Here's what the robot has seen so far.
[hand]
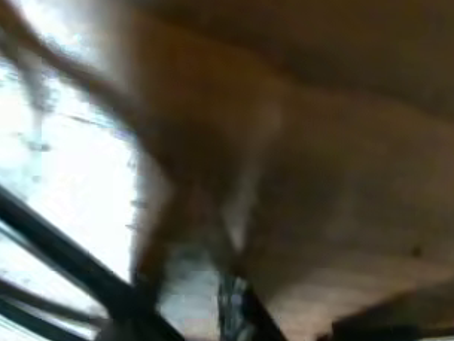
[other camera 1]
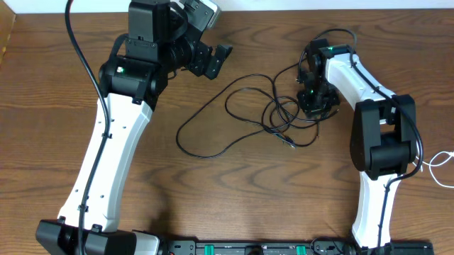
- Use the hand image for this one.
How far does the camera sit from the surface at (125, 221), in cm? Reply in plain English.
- It's about 8.4 centimeters away.
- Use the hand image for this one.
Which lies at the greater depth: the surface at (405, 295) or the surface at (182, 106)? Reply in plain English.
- Probably the surface at (405, 295).
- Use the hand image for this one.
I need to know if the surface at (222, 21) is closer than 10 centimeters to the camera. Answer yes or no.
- yes
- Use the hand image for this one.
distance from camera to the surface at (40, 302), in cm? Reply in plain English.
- Its depth is about 9.7 centimeters.
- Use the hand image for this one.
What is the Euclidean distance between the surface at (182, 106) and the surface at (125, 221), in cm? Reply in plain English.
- I get 2.5 centimeters.
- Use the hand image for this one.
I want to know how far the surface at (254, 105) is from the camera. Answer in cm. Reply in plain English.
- Around 7.2 centimeters.
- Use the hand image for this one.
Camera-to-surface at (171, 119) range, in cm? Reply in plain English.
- The depth is 7.3 centimeters.
